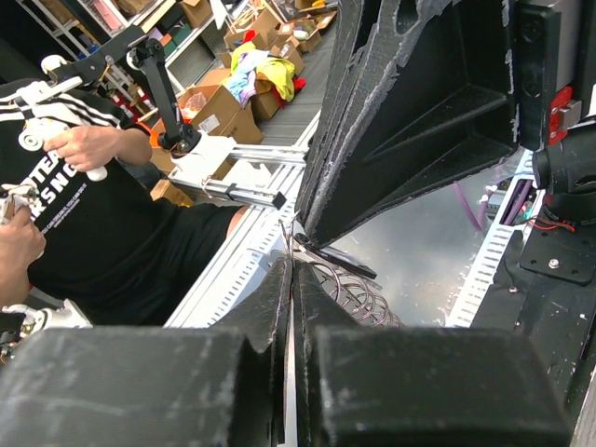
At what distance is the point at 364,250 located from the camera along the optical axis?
0.56 meters

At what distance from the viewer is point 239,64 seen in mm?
2614

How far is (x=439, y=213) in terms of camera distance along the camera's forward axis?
53.0 cm

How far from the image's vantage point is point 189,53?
3533mm

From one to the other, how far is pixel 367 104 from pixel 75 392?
9.9cm

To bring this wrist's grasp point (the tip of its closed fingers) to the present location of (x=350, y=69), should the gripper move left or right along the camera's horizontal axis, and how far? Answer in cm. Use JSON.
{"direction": "right", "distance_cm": 1.9}

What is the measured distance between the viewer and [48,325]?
28.68 inches

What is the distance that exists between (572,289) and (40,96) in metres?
0.89

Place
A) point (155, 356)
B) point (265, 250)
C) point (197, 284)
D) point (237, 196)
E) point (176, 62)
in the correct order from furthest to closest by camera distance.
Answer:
point (176, 62) > point (237, 196) > point (197, 284) > point (265, 250) > point (155, 356)

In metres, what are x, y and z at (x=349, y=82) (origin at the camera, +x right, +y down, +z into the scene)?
(0.016, -0.045, 0.115)

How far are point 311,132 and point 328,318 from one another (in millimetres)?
764

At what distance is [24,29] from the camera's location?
3236mm

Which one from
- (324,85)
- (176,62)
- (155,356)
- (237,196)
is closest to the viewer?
(155,356)

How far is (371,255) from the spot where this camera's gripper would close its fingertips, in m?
0.41

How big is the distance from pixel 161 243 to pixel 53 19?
141.66 inches

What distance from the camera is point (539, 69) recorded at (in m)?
0.10

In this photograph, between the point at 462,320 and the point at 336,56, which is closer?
the point at 336,56

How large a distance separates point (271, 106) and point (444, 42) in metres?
2.65

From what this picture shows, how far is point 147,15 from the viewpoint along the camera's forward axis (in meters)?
3.15

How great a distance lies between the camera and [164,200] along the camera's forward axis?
989 millimetres

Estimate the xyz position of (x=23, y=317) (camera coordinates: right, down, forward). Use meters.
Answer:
(-0.562, 0.191, 0.735)

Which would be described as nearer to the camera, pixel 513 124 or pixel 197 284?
pixel 513 124

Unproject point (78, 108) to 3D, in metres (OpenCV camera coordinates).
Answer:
(-0.449, -0.233, 0.734)

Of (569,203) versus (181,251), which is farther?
(181,251)

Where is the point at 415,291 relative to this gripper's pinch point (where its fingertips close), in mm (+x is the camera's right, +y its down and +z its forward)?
(155, 72, 328)

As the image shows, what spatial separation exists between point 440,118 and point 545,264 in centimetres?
38.5

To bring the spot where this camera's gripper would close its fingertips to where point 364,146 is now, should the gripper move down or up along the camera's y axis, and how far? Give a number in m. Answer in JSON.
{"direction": "up", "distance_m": 0.043}
